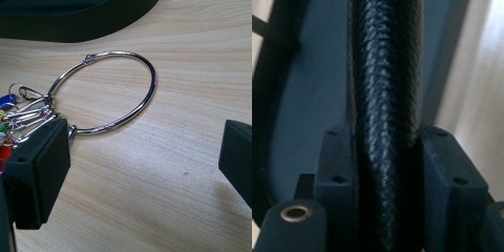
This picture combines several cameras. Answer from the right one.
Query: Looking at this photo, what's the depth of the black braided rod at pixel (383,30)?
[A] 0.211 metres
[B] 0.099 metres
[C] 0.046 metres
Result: B
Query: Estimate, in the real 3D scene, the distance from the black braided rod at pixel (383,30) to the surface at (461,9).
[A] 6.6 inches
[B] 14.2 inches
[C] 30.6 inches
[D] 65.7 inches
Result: A
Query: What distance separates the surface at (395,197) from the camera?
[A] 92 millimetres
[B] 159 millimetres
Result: A
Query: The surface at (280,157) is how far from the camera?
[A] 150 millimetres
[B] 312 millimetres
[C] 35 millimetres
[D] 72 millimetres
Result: B
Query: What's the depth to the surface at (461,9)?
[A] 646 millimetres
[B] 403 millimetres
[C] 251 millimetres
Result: C
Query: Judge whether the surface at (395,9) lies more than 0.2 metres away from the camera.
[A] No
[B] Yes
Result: A
